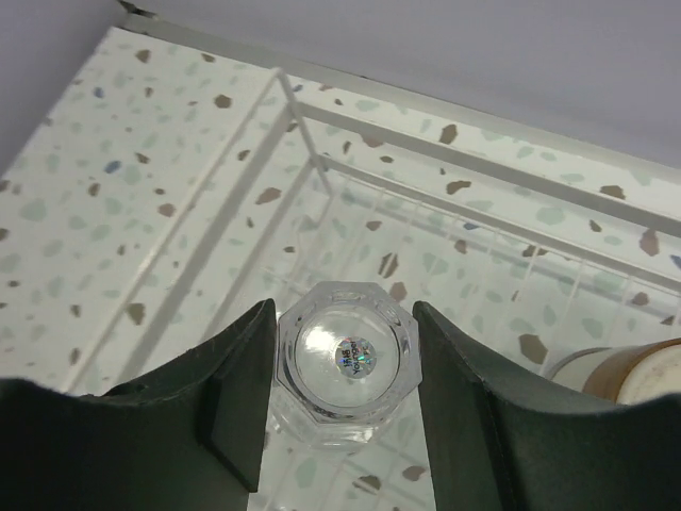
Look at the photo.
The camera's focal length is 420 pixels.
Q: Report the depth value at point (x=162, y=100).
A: ~0.398 m
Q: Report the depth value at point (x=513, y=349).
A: ~0.277 m
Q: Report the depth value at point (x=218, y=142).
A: ~0.371 m
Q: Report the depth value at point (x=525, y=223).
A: ~0.303 m
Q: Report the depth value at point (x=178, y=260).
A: ~0.340 m
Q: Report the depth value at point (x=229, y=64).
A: ~0.398 m
